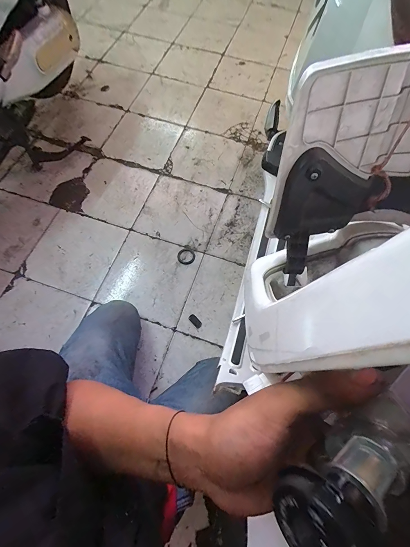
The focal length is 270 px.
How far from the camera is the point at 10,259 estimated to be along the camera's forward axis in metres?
0.951

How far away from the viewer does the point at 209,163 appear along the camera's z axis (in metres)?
1.161

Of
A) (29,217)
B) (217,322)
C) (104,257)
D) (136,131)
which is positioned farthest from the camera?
(136,131)

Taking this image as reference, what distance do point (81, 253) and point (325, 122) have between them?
0.908 metres

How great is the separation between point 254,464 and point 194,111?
4.705 ft

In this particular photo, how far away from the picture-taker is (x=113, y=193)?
1.069m

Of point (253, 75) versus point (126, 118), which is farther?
point (253, 75)

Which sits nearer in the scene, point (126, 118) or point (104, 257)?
point (104, 257)

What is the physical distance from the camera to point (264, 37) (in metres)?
1.553

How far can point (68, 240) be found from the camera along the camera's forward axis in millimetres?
984

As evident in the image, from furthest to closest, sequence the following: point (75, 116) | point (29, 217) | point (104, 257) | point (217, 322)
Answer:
point (75, 116), point (29, 217), point (104, 257), point (217, 322)

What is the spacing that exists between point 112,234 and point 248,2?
1.717 m

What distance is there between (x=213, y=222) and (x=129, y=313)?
480 millimetres

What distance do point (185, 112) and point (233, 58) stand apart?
0.505 metres

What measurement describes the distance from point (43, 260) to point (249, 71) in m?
1.378

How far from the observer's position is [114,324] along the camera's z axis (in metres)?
0.691

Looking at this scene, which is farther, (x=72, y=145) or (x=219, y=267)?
(x=72, y=145)

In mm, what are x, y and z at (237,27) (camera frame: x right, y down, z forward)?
(194, -1449, 1567)

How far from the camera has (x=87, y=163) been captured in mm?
1149

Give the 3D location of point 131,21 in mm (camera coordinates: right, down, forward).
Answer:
(-447, -1532, 1619)

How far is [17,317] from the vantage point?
88.1 centimetres

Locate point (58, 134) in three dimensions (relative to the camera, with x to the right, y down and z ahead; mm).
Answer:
(-664, -632, 1207)

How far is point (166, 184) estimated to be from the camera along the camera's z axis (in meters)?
1.090
